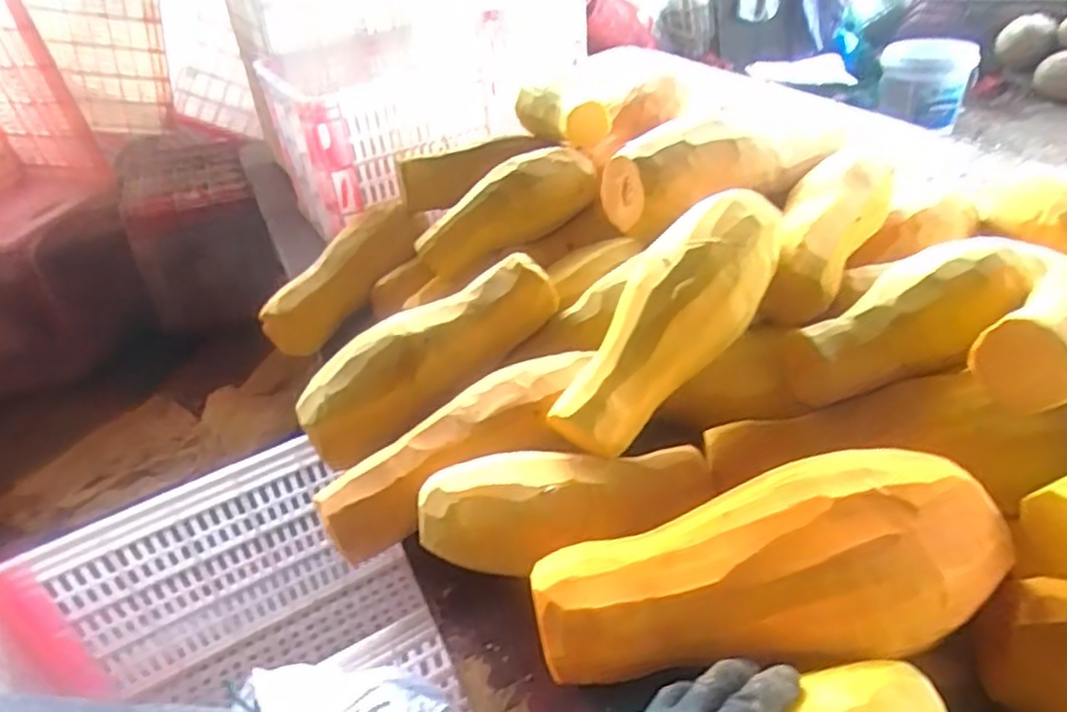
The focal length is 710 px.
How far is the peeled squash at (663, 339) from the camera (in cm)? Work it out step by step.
Edges: (555, 431), (778, 208)
Actual size ≈ 28.5 cm
Size in pixels = sqrt((778 - 555)^2 + (431 - 208)^2) = 315 px
Distance = focal length * actual size / size in pixels = 710 * 28.5 / 315 = 64.2 cm
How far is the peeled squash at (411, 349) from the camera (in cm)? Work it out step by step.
Edges: (309, 439), (544, 270)
Actual size ≈ 32.5 cm
Size in pixels = sqrt((544 - 309)^2 + (439 - 270)^2) = 289 px
Distance = focal length * actual size / size in pixels = 710 * 32.5 / 289 = 79.8 cm
